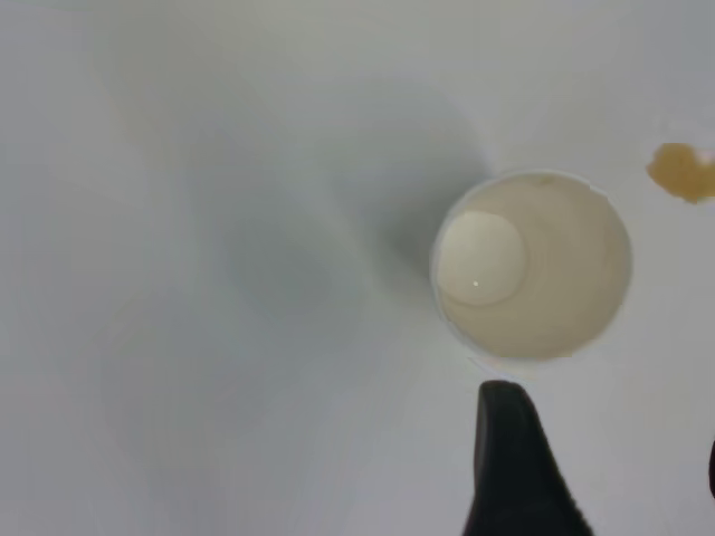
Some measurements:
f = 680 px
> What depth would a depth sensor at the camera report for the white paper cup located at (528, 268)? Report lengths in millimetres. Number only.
431
